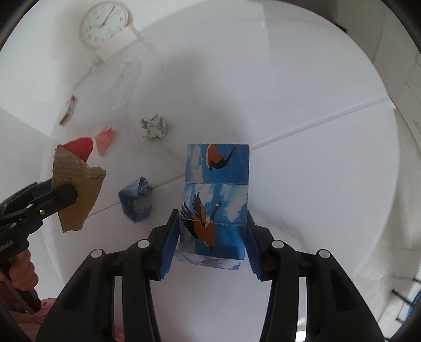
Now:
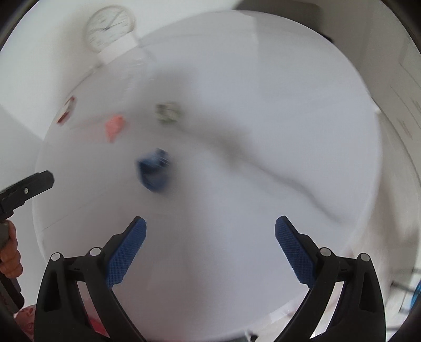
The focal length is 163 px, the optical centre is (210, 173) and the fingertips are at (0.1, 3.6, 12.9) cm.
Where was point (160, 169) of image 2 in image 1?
[139, 199]
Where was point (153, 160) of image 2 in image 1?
[132, 190]
